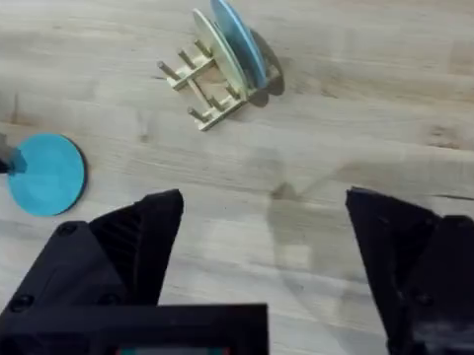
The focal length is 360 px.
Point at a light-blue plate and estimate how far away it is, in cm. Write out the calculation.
Position in the image: (47, 176)
Edge pixels: (46, 134), (46, 215)
Size in the image = 215 - 134 = 81 px
True size ≈ 11.3 cm
Distance = focal length × true size / size in the image = 360 × 11.3 / 81 = 50.2 cm
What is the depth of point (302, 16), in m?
0.468
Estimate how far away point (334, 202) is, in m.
0.453
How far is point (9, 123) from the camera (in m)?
0.520
